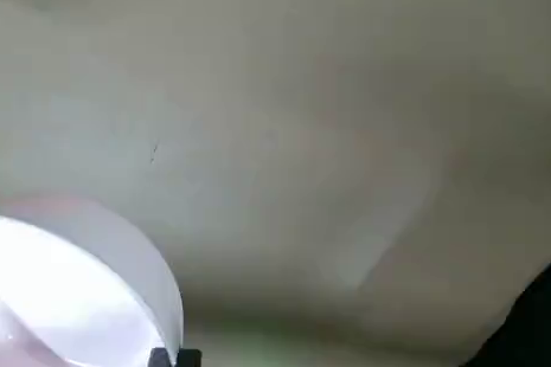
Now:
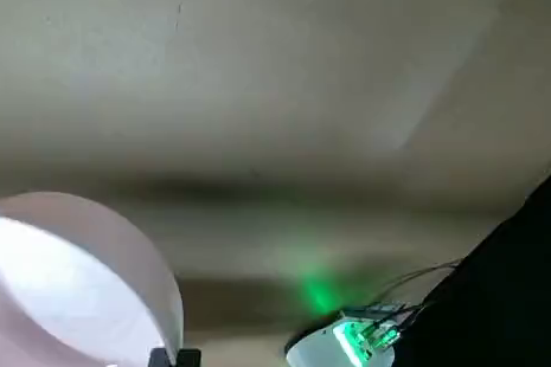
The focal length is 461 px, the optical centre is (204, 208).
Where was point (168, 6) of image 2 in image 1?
[147, 140]
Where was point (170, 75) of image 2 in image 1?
[141, 198]
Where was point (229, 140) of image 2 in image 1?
[192, 262]
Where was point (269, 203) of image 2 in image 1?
[227, 326]
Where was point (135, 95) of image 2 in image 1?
hidden
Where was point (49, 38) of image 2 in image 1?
[32, 154]
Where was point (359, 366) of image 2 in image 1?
out of view
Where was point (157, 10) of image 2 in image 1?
[136, 142]
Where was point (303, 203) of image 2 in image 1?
[261, 329]
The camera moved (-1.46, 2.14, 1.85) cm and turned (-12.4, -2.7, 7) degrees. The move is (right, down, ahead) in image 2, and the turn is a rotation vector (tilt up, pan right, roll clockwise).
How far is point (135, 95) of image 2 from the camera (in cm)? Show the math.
Match in image 1: hidden, so can't triangulate
Estimated depth ≈ 39.9 cm
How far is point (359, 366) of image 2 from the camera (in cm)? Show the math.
Match in image 1: out of view, so can't triangulate
Estimated depth ≈ 80.9 cm
